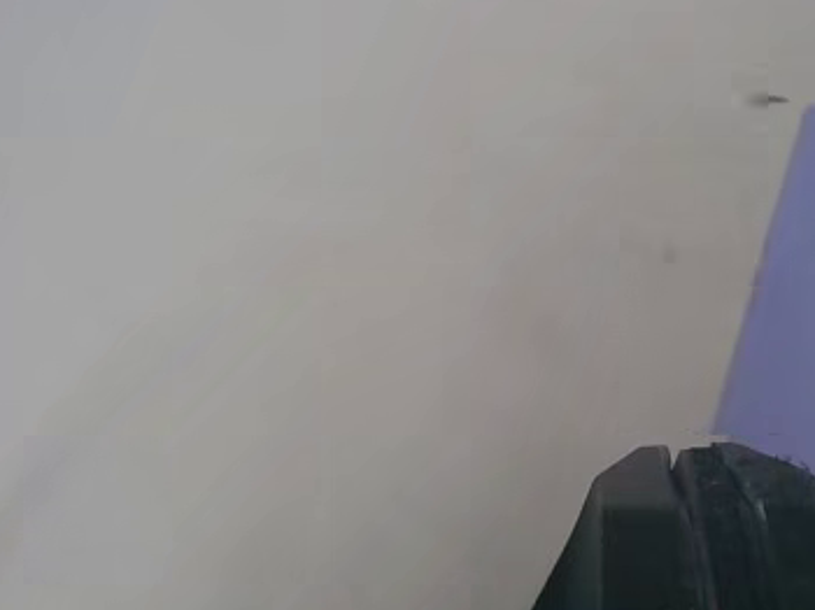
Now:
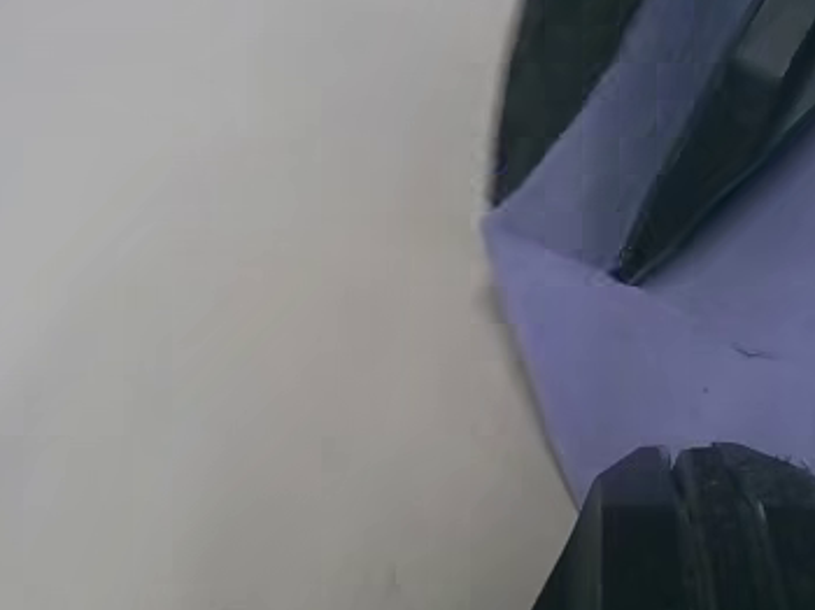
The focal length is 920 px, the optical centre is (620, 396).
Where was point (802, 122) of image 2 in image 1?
moved
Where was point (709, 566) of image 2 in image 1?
on the gripper
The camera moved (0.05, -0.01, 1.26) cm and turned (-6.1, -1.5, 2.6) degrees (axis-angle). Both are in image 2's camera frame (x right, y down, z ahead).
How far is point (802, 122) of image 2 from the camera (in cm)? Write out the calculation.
Same point in image 1: it moved, so can't triangulate
Depth by eye ≈ 11.1 cm
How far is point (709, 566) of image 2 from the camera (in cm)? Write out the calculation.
Same point in image 1: it moves with the camera, so can't triangulate
Depth by eye ≈ 6.6 cm
